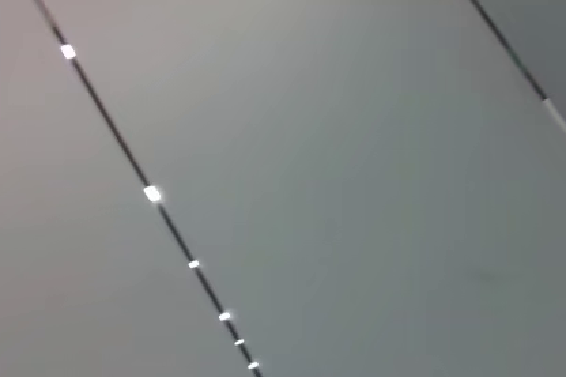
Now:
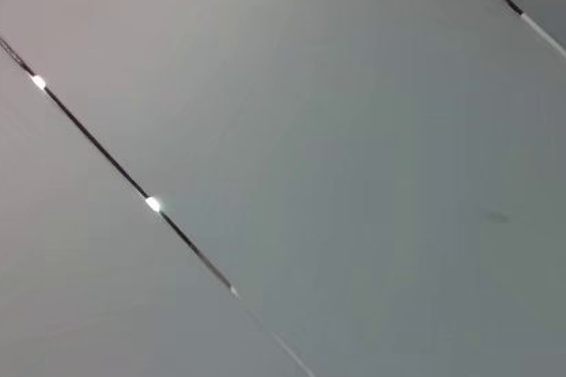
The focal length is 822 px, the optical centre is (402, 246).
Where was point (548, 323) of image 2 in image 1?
out of view
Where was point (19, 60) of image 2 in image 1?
[53, 24]
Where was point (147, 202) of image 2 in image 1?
[146, 190]
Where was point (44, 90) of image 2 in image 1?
[70, 60]
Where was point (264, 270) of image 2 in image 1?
[245, 281]
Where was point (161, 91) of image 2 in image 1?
[185, 88]
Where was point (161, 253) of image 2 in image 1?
[147, 243]
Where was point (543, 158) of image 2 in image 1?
[538, 235]
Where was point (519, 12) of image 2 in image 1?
[542, 97]
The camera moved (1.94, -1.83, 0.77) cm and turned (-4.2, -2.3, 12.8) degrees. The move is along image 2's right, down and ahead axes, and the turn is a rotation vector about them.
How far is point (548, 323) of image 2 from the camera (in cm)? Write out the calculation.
In image 1: out of view, so can't triangulate
Depth ≈ 80.2 cm
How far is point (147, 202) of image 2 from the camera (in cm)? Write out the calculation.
In image 1: (146, 190)
Lens distortion: small
With the camera's turn undone = (146, 190) rotated by (4.2, 2.3, -12.8) degrees = (168, 185)
Shift in x = 168 - 147 = 21 px
Pixels from centre = 168 - 402 = -234 px
Depth = (focal length × move right - pixels from centre × move ahead) / shift = (822 × 1.94 - (-234) × 0.77) / 21 = (1594.68 - (-180.18)) / 21 = 1774.86 / 21 = 84.5 cm
